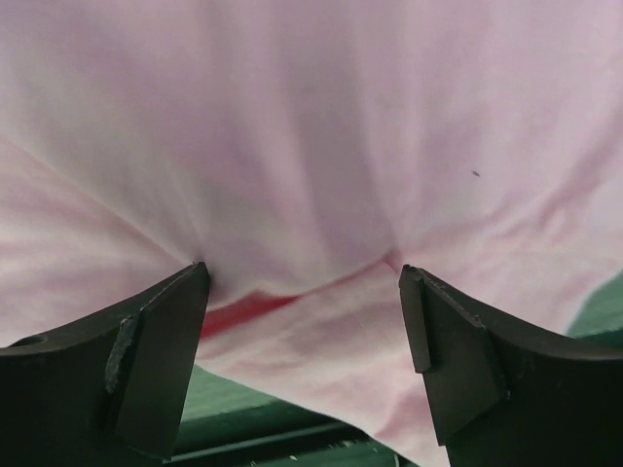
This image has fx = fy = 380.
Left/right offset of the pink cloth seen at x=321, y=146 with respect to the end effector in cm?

0.6 cm to the right

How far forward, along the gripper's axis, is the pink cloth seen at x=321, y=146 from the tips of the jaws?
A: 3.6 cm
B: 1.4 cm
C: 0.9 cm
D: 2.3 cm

A

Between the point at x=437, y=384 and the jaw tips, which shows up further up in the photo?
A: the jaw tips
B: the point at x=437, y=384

A

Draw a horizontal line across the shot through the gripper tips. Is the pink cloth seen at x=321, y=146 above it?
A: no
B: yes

B

